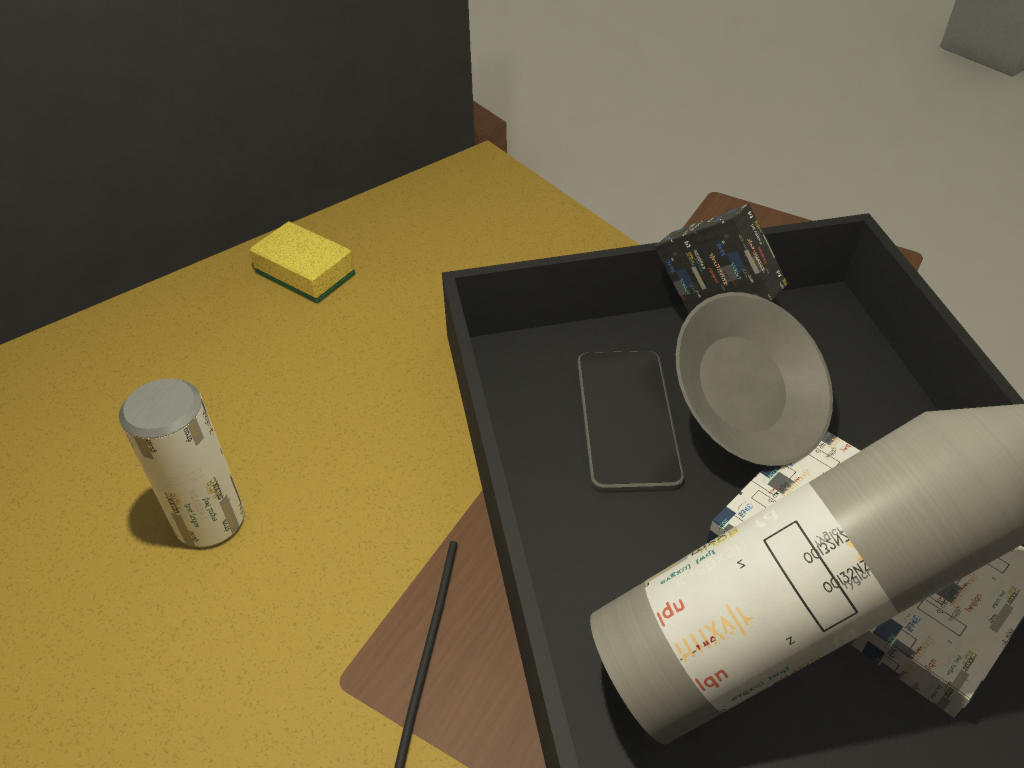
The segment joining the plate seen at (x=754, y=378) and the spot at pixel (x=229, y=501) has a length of 416 mm.
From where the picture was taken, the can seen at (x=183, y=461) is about 599 mm away.
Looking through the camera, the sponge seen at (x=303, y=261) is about 858 mm away.
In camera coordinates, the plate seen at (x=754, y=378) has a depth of 715 mm.
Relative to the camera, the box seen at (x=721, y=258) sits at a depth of 732 mm.
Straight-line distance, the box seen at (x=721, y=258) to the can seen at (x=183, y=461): 442 mm.
